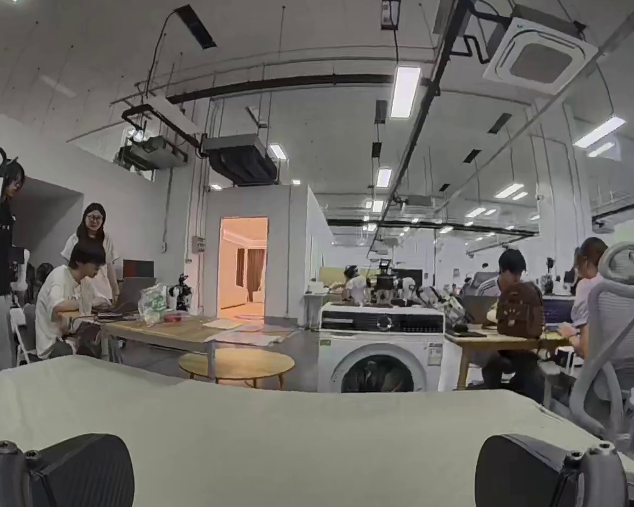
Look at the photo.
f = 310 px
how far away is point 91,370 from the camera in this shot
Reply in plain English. That's 3.1 feet.
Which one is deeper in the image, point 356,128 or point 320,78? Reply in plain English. I'd go with point 356,128.
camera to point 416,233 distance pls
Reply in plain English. The camera is 25.3 feet from point 416,233.
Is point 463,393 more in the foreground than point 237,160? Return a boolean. True
